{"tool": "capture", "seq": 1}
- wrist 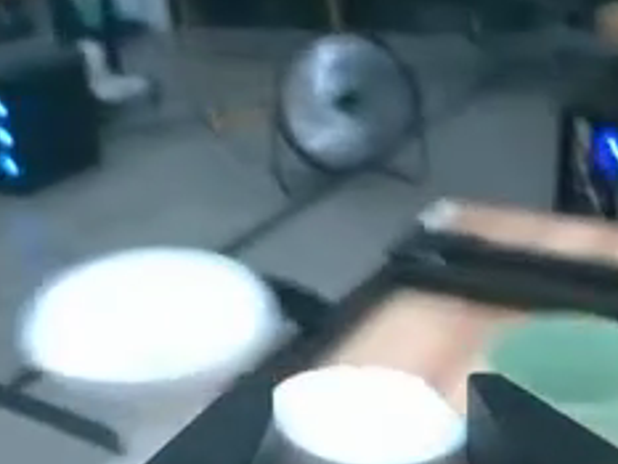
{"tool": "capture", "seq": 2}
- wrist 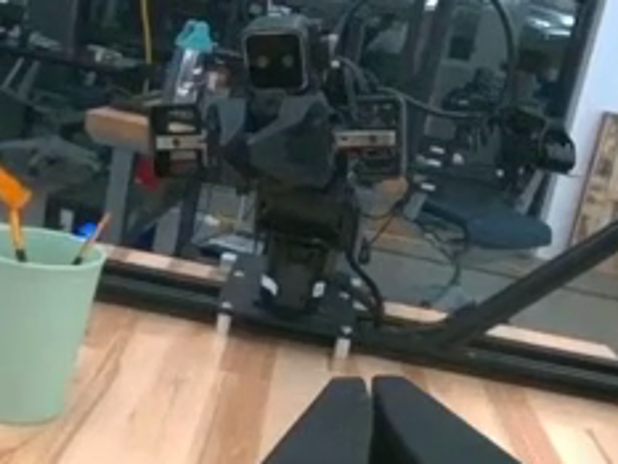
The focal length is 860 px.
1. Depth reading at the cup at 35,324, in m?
0.50 meters
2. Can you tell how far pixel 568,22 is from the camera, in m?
4.54 meters
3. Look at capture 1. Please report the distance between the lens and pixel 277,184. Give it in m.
3.44 meters
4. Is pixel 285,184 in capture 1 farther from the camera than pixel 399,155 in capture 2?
yes
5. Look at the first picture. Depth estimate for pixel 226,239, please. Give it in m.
2.96 meters
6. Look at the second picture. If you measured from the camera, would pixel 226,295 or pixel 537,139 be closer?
pixel 226,295
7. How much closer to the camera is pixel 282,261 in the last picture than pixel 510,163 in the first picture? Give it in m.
2.68 meters
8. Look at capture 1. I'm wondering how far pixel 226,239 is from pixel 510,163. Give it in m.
1.22 meters
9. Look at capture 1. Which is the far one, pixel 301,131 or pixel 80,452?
pixel 301,131
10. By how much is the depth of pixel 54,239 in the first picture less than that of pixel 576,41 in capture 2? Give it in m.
1.48 meters
